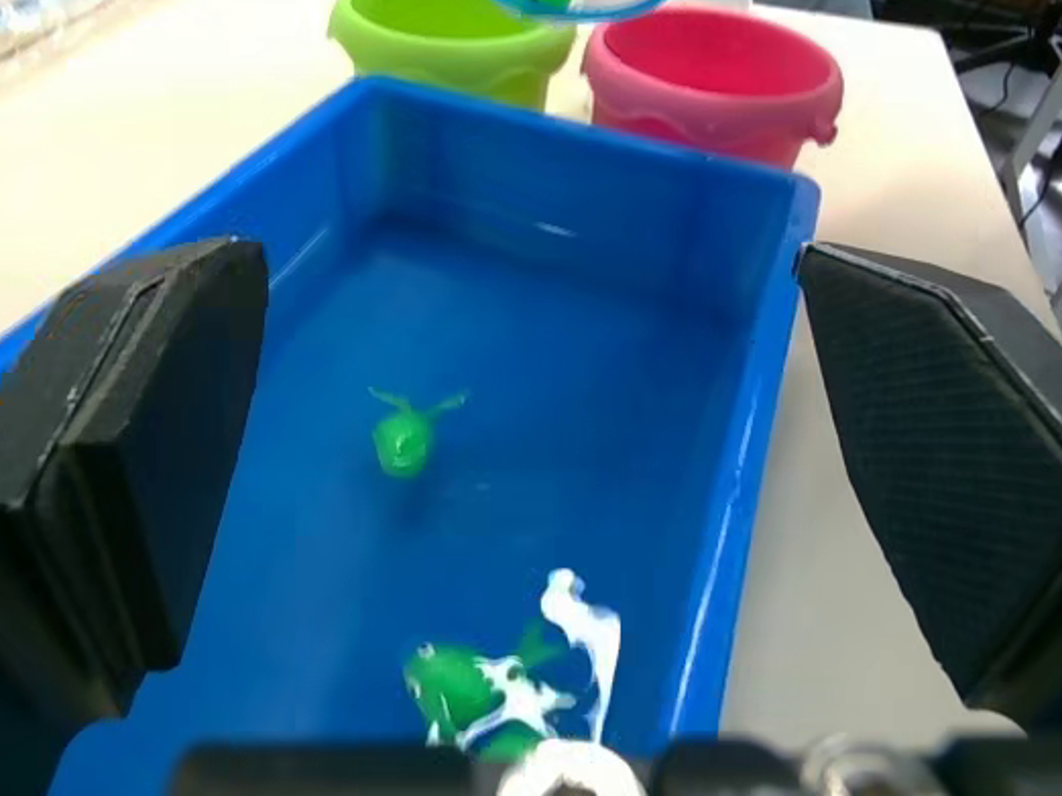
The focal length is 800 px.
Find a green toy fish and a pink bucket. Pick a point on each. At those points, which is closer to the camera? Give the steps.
Green toy fish: at (479, 703), depth ≈ 18.9 cm
Pink bucket: at (668, 94), depth ≈ 31.3 cm
Compare the depths: 18.9 < 31.3
Closer: green toy fish
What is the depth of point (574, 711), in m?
0.191
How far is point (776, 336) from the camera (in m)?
0.223
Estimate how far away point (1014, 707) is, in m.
0.065
